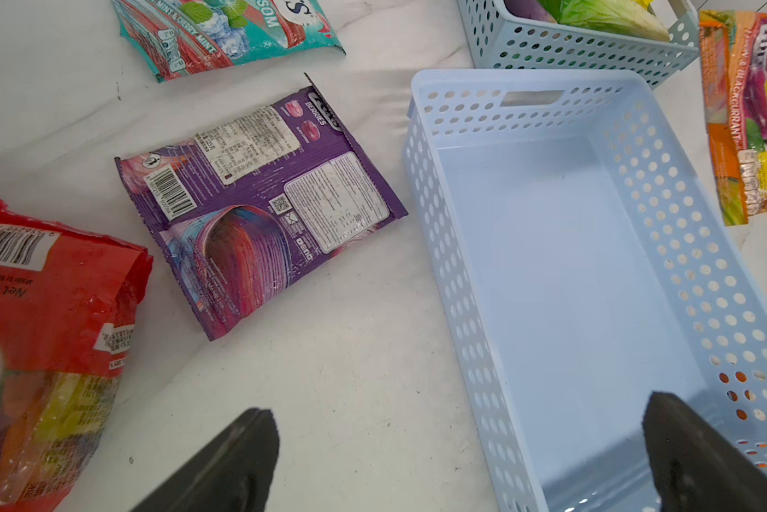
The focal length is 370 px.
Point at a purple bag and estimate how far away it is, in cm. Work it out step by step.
Position in the image: (255, 199)
Edges: (218, 126), (306, 273)
Apparent size = √((306 - 218)² + (273 - 126)²) = 171 px
Physical size ≈ 12.1 cm
Distance = focal length × physical size / apparent size = 370 × 12.1 / 171 = 26.2 cm
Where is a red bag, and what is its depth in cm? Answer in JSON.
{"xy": [18, 293], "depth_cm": 17.7}
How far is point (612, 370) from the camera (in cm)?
32.4
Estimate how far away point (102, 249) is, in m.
0.198
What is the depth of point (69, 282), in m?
0.185
